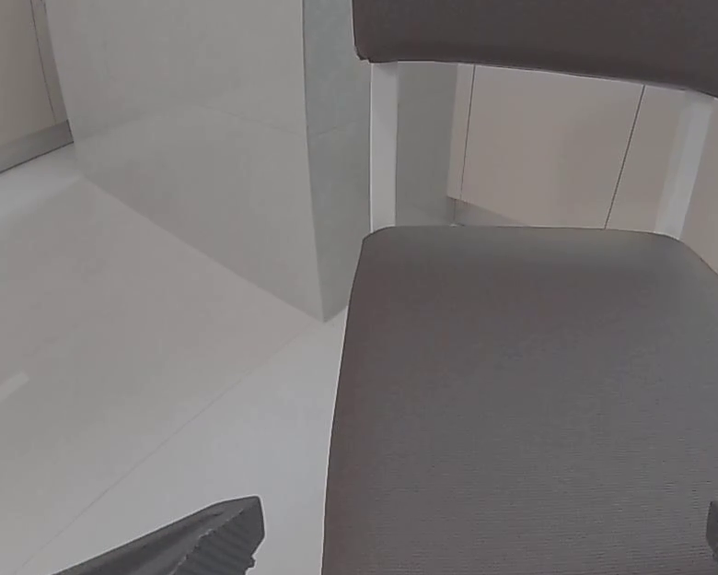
Prompt: Find the distance between the spot at pixel (215,13) and the spot at pixel (498,239).
A. 64.8cm
B. 98.0cm
Response: A.

Prompt: How far is the spot at pixel (204,307) from me, looking through this camera?
A. 106.5cm
B. 55.0cm
Response: A.

Prompt: Give the depth of the spot at pixel (498,239) relative to the camera.
A. 45.2cm
B. 24.6cm
Response: A.

Prompt: Which is closer: the spot at pixel (215,13), the spot at pixel (651,533)?
A. the spot at pixel (215,13)
B. the spot at pixel (651,533)
Response: B.

Prompt: Checking: how far is the spot at pixel (703,563) from my camera right now?
A. 18.8cm
B. 59.2cm
C. 105.2cm
D. 33.4cm
Response: A.

Prompt: How far apart, point to point, are the spot at pixel (316,405) and the spot at pixel (100,532)?
A. 18.9cm
B. 40.6cm
C. 12.9cm
D. 27.7cm
Response: B.

Prompt: Let me know whether the spot at pixel (316,405) is farther from the camera than 50cm.
A. Yes
B. No
Response: A.

